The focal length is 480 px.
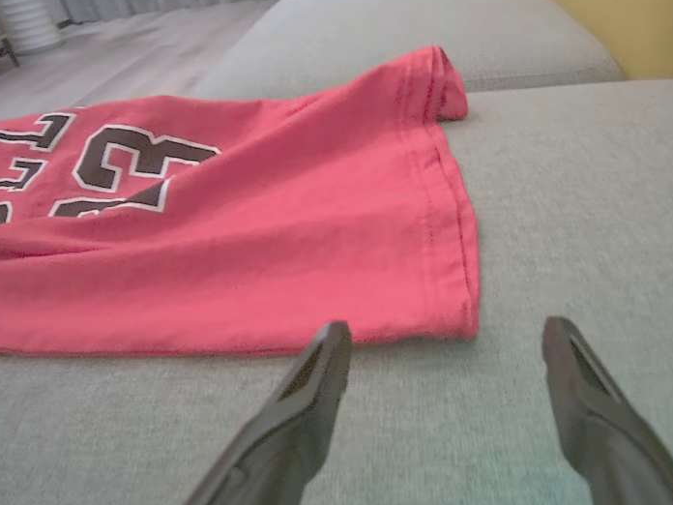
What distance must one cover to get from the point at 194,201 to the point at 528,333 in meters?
0.17

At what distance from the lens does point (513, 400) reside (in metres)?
0.15

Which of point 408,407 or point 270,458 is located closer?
point 270,458

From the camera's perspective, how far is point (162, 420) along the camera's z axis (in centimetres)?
17.3

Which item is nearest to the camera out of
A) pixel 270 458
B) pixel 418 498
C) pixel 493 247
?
pixel 270 458

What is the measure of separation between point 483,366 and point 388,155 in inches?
6.15

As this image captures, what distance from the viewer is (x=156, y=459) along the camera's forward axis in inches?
6.38

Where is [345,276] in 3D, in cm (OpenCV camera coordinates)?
(0.4, 1.0, 20.2)

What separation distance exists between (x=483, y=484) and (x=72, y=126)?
306 mm

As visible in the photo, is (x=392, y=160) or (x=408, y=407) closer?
(x=408, y=407)

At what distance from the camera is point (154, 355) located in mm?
195

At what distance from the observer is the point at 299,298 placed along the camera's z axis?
196 mm

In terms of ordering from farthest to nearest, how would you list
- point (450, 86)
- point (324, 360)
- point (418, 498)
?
point (450, 86) > point (418, 498) > point (324, 360)

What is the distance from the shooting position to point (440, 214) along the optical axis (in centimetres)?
21.7

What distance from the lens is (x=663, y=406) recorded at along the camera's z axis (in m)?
0.13

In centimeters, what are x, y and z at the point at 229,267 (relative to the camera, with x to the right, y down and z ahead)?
(-4.4, 0.7, 21.4)

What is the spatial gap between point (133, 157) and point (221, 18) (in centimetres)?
316.9

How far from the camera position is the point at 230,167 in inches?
10.64

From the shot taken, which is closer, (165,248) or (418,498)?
(418,498)

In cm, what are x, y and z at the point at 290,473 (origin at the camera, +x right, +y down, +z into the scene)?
(-0.7, 3.5, 7.6)

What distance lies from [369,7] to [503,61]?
30.2 cm

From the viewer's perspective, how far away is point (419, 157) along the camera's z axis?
0.27 m

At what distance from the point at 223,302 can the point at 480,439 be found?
0.11 m
